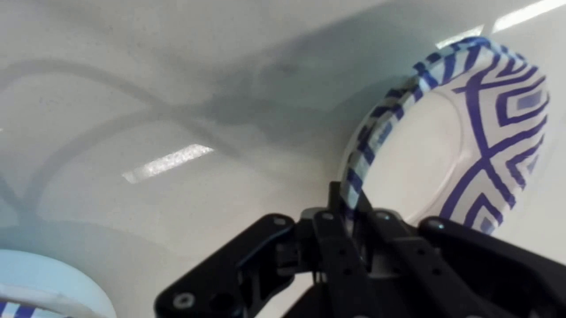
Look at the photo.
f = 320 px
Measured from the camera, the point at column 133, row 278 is 197 millimeters away.
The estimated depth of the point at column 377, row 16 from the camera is 172 millimeters.
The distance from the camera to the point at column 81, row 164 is 160 millimeters.
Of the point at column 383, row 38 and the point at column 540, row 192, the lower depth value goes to the point at column 383, row 38.
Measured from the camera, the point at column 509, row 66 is 165 millimeters away.
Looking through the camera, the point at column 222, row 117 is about 171 millimeters away.
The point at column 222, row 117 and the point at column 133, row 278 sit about 115 millimeters from each other.
